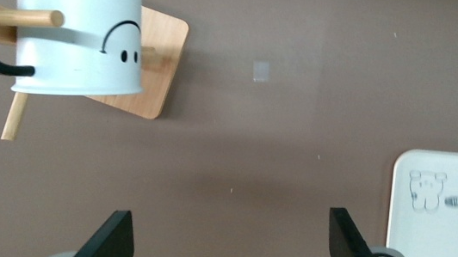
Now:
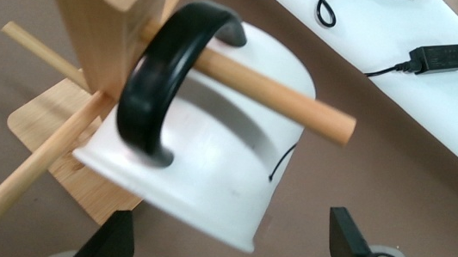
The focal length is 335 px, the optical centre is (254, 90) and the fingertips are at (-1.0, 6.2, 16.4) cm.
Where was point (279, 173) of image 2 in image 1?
[113, 45]
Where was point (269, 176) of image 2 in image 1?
[100, 51]
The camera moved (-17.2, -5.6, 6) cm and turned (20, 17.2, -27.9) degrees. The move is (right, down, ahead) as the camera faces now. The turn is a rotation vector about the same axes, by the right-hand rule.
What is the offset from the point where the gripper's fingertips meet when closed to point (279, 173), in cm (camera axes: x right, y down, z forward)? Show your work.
In image 1: (113, 45)
Lens distortion: small
With the camera's turn undone = (113, 45) rotated by (-20, -17.2, 27.9) degrees = (-1, 63)
Shift in x = -1 - 279 = -280 px
Pixels from centre = -1 - 254 = -255 px
Depth = (focal length · move right - pixels from centre · move ahead) / shift = (335 · (-17.2) - (-255) · 6) / (-280) = (-5762 - (-1530)) / (-280) = -4232 / (-280) = 15.1 cm
Right of the camera = (x - centre x) · depth / focal length = (279 - 254) · 15.1 / 335 = 1.1 cm
Down from the camera = (y - centre y) · depth / focal length = (173 - 90) · 15.1 / 335 = 3.7 cm
From the fingertips = (right, down, depth) - fingertips = (1.1, 3.7, 15.1) - (-1.0, 6.2, 16.4) = (2.1, -2.5, -1.3) cm
If I closed now, would that point be between the fingertips? no
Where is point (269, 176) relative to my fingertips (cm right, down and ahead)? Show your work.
In image 1: (100, 51)
Lens distortion: small
With the camera's turn undone = (100, 51) rotated by (-20, -17.2, 27.9) degrees = (-21, 61)
Shift in x = -21 - 269 = -290 px
Pixels from centre = -21 - 254 = -275 px
Depth = (focal length · move right - pixels from centre · move ahead) / shift = (335 · (-17.2) - (-275) · 6) / (-290) = (-5762 - (-1650)) / (-290) = -4112 / (-290) = 14.2 cm
Right of the camera = (x - centre x) · depth / focal length = (269 - 254) · 14.2 / 335 = 0.6 cm
Down from the camera = (y - centre y) · depth / focal length = (176 - 90) · 14.2 / 335 = 3.6 cm
From the fingertips = (right, down, depth) - fingertips = (0.6, 3.6, 14.2) - (-1.0, 6.2, 16.4) = (1.6, -2.6, -2.2) cm
If I closed now, would that point be between the fingertips? no
